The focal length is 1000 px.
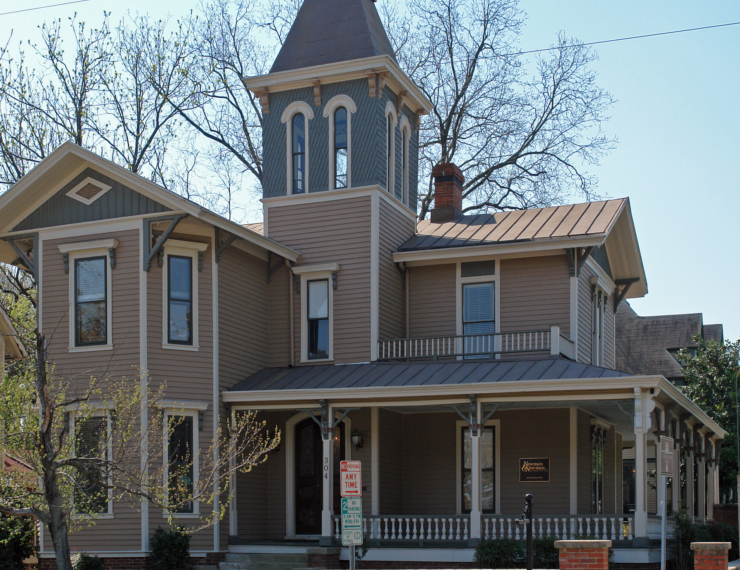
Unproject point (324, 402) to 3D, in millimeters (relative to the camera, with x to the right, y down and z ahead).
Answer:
(-929, 2389, 20461)

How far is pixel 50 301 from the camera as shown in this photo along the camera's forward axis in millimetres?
20898

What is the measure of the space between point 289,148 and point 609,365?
10.3 metres

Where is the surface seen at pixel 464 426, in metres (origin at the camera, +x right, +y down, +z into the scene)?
(2.12, 3.16, 22.47)

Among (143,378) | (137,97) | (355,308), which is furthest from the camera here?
(137,97)

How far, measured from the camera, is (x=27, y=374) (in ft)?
52.5

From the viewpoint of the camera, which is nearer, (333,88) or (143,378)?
(143,378)

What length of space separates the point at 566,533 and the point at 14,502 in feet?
32.3

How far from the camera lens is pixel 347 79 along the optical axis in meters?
23.6

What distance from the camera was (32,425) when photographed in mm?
14718

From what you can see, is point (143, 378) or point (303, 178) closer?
point (143, 378)

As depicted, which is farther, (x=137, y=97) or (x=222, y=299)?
(x=137, y=97)

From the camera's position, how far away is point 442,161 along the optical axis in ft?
118

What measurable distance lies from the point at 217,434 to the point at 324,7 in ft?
38.3

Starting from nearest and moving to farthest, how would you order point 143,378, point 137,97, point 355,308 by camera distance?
point 143,378
point 355,308
point 137,97

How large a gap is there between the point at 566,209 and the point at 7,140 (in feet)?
54.0

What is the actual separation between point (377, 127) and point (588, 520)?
10026 mm

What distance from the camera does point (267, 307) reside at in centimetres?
2352

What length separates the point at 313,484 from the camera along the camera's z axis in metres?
22.5

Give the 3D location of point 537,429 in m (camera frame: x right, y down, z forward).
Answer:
(3.62, 3.12, 21.80)

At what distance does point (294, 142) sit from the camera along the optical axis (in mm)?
24158

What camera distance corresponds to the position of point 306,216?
23637 mm

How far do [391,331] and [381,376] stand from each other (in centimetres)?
262
